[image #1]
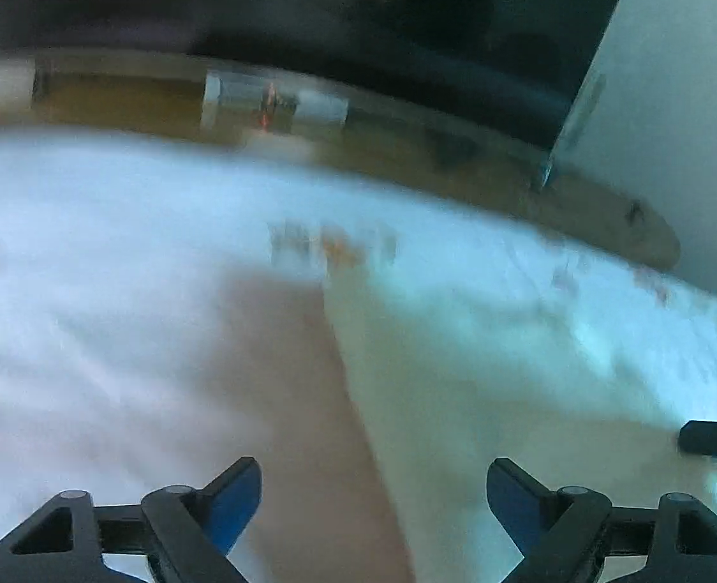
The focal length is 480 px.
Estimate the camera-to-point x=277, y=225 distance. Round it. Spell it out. thirty-four centimetres
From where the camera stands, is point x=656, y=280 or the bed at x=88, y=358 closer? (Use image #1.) the bed at x=88, y=358
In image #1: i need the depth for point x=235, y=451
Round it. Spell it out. eighteen centimetres
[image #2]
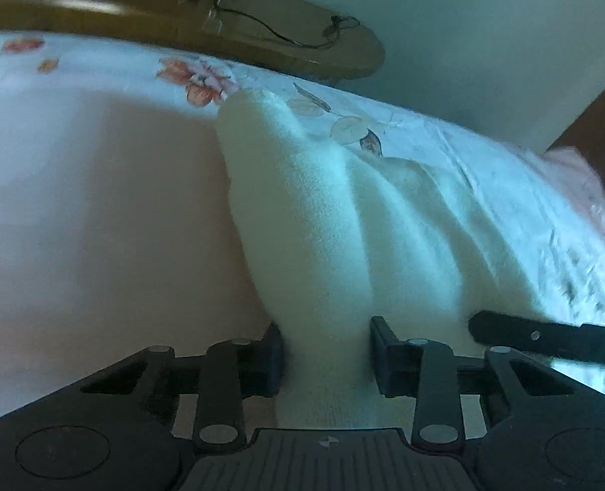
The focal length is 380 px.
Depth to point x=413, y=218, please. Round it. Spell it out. twenty-one centimetres
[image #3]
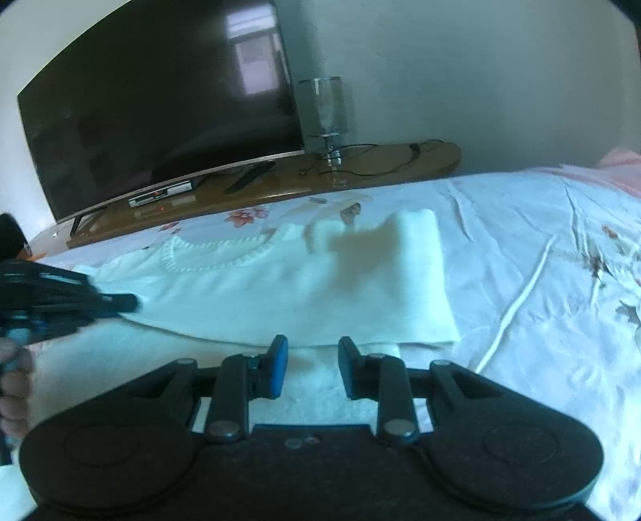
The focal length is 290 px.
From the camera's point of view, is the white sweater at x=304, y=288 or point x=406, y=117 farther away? point x=406, y=117
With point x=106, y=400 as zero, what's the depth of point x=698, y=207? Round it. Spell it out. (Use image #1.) ninety-seven centimetres
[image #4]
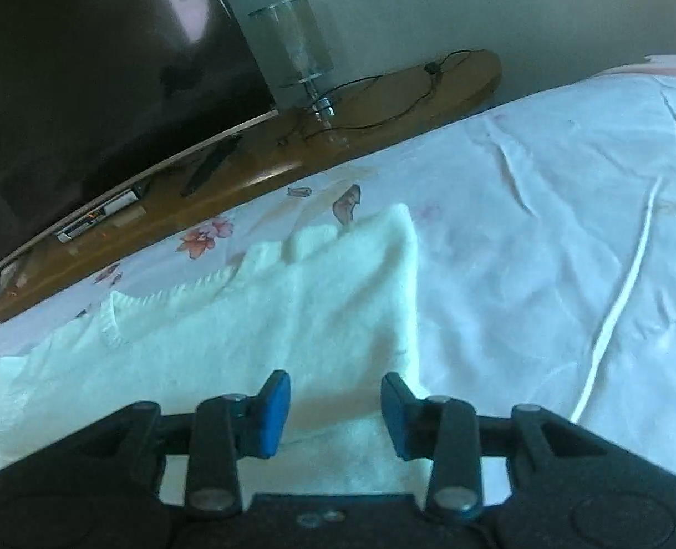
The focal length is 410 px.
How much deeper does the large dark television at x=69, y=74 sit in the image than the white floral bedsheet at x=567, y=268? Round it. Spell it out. forty-five centimetres
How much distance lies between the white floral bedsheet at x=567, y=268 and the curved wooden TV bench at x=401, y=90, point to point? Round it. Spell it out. seventy-one centimetres
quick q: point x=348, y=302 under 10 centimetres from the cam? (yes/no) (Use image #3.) no
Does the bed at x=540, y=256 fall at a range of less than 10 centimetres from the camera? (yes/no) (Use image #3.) no
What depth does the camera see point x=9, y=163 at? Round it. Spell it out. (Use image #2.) fourteen centimetres
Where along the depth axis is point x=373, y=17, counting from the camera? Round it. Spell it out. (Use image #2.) ninety-two centimetres
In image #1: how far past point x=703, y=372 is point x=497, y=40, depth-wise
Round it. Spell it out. thirty-eight centimetres
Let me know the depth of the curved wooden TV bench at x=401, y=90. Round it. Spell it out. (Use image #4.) seventy-nine centimetres
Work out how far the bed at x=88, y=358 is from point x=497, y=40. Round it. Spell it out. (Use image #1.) eighty-one centimetres
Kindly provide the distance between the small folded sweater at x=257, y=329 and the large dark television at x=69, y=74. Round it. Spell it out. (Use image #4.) seventy-nine centimetres
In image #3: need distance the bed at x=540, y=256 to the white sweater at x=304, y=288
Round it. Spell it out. twenty-three centimetres
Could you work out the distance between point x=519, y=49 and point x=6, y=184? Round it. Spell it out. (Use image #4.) one hundred thirty-seven centimetres
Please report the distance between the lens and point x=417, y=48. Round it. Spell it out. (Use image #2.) one hundred two centimetres
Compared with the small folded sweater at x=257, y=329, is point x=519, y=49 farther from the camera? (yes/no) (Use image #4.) yes
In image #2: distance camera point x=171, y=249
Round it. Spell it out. sixteen centimetres
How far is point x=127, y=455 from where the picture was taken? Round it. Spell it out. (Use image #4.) six centimetres
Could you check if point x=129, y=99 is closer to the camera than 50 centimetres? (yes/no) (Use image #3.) no
